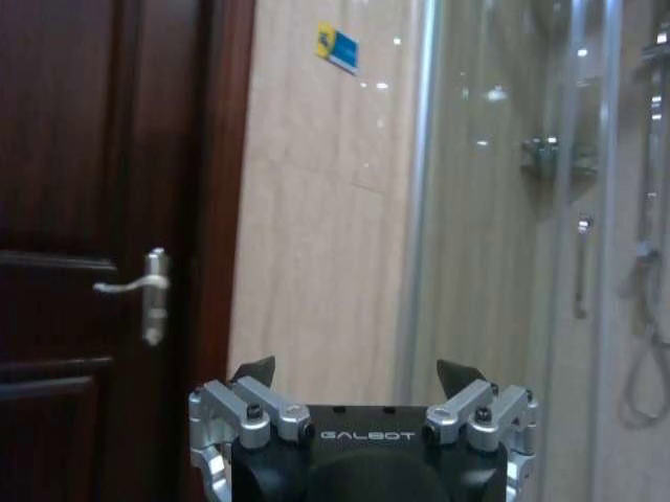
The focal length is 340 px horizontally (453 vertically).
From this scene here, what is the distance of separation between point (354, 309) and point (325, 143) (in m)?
0.308

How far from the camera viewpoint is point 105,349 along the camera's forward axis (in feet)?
2.125

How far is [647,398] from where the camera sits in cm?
110.1

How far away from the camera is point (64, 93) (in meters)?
0.603

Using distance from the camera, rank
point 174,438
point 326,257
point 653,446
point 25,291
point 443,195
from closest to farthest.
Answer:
point 25,291 → point 174,438 → point 326,257 → point 443,195 → point 653,446

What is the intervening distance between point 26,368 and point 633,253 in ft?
5.444

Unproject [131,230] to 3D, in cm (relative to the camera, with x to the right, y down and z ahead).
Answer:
(-39.3, -3.7, 66.3)

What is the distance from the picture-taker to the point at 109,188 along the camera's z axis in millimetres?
642

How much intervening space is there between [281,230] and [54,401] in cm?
46.5

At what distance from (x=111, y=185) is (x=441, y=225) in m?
0.747

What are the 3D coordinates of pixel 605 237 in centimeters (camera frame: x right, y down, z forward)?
(51.5, -2.5, 64.0)

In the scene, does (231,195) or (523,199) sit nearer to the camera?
(231,195)

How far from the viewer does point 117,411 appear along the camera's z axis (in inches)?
26.11

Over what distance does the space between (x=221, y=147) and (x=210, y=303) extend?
0.221 metres

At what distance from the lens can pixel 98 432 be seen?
0.649 metres

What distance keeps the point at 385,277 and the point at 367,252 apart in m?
0.078

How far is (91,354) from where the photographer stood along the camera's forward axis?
63.7 cm

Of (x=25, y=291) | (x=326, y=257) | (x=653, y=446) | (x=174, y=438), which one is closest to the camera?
(x=25, y=291)

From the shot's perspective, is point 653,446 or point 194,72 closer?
point 194,72

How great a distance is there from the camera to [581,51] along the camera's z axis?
663mm

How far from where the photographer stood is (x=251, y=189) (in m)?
0.699

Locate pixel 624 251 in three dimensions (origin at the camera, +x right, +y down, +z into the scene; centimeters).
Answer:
(101.7, -1.1, 118.1)
